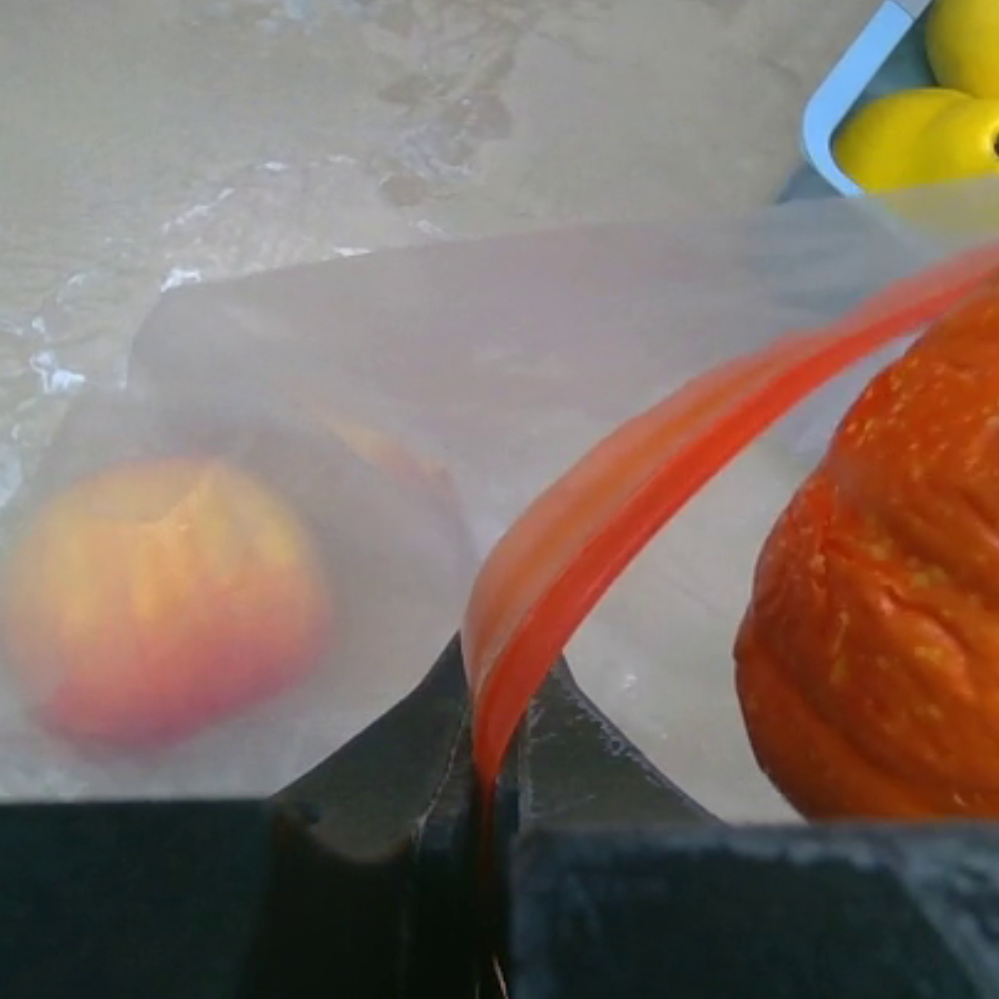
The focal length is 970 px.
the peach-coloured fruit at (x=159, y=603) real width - 9.6 centimetres.
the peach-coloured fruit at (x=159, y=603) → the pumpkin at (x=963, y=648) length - 26.4 centimetres.
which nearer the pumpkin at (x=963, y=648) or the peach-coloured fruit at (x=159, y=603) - The pumpkin.
